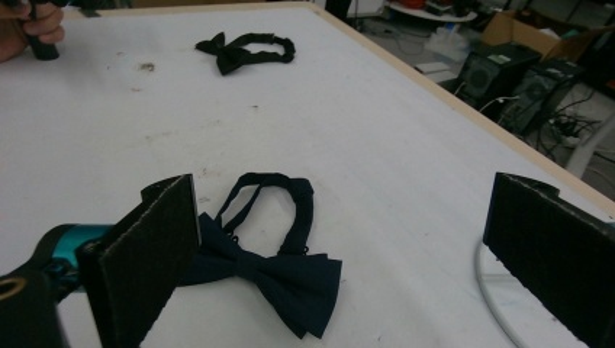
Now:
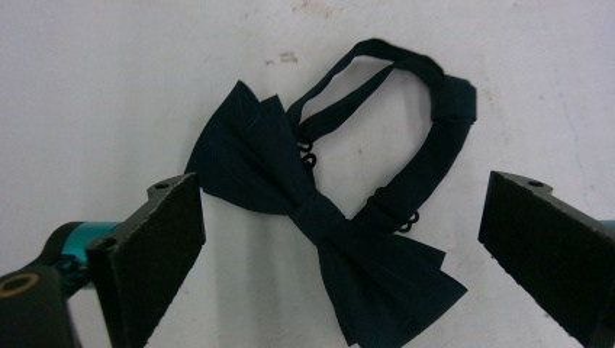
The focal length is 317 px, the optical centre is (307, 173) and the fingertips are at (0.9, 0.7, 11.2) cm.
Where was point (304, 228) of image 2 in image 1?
[243, 273]
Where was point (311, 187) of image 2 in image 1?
[239, 248]
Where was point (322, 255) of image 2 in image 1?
[261, 284]
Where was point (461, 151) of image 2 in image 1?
[315, 208]
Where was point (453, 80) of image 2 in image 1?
[295, 179]
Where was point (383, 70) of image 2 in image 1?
[257, 188]
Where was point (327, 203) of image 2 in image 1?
[252, 254]
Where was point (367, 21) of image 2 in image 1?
[241, 170]
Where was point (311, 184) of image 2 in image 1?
[239, 248]
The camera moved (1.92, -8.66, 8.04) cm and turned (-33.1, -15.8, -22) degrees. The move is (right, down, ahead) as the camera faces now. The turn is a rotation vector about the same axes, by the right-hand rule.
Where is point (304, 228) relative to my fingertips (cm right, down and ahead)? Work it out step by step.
In image 1: (243, 273)
Lens distortion: small
Without the rotation = (243, 273) rotated by (33.1, 15.8, 22) degrees = (335, 74)
Disparity in y = 74 − 228 = -154 px
Pixels from centre = 74 − 173 = -99 px
Depth = (focal length × move down − pixels from centre × move ahead) / disparity = (317 × (-8.66) − (-99) × 8.04) / (-154) = (-2745.22 − (-795.96)) / (-154) = -1949.26 / (-154) = 12.7 cm
Right of the camera = (x − centre x) × depth / focal length = (304 − 307) × 12.7 / 317 = -0.1 cm
Down from the camera = (y − centre y) × depth / focal length = (228 − 173) × 12.7 / 317 = 2.2 cm
From the fingertips = (right, down, depth) − fingertips = (-0.1, 2.2, 12.7) − (0.9, 0.7, 11.2) = (-1.0, 1.5, 1.5) cm
If I closed now, would that point be between the fingertips? no
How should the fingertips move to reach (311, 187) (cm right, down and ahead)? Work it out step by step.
In image 1: (239, 248)
Lens distortion: small
Without the rotation = (239, 248) rotated by (33.1, 15.8, 22) degrees = (340, 48)
Disparity in y = 48 − 187 = -139 px
Pixels from centre = 48 − 173 = -125 px
Depth = (focal length × move down − pixels from centre × move ahead) / disparity = (317 × (-8.66) − (-125) × 8.04) / (-139) = (-2745.22 − (-1005)) / (-139) = -1740.22 / (-139) = 12.5 cm
Right of the camera = (x − centre x) × depth / focal length = (311 − 307) × 12.5 / 317 = 0.2 cm
Down from the camera = (y − centre y) × depth / focal length = (187 − 173) × 12.5 / 317 = 0.6 cm
From the fingertips = (right, down, depth) − fingertips = (0.2, 0.6, 12.5) − (0.9, 0.7, 11.2) = (-0.7, -0.1, 1.3) cm
If I closed now, would that point be between the fingertips? maybe
